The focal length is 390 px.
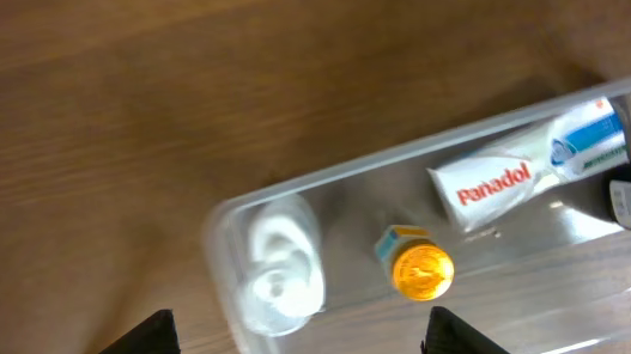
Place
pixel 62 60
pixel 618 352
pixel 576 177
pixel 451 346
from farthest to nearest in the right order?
pixel 618 352 → pixel 62 60 → pixel 576 177 → pixel 451 346

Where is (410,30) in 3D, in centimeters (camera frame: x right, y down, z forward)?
(6.9, -10.7, 28.9)

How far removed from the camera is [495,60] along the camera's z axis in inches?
11.50

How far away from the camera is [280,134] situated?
11.61 inches

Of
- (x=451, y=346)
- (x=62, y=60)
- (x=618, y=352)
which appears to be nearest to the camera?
(x=451, y=346)

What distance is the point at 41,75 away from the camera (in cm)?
28.8

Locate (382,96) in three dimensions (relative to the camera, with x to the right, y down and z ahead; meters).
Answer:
(0.050, -0.060, 0.293)

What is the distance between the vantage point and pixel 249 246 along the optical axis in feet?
0.67

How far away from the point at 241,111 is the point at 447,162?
159 millimetres

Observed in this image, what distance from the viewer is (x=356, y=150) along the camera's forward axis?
29.6 cm

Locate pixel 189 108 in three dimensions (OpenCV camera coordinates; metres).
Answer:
(-0.095, -0.052, 0.292)

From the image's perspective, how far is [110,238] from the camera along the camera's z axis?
0.984ft

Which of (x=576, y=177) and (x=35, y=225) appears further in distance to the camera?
(x=35, y=225)

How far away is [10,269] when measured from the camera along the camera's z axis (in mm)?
301

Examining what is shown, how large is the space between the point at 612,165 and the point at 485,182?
0.287ft

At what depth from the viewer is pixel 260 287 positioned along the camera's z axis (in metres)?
0.18

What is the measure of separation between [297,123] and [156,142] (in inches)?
4.28

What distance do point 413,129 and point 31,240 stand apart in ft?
1.02

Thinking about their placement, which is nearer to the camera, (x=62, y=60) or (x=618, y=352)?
(x=62, y=60)

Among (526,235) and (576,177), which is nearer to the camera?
(576,177)

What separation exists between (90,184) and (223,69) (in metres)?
0.14

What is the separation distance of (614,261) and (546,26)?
190mm

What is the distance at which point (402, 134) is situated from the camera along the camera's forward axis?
0.30 metres
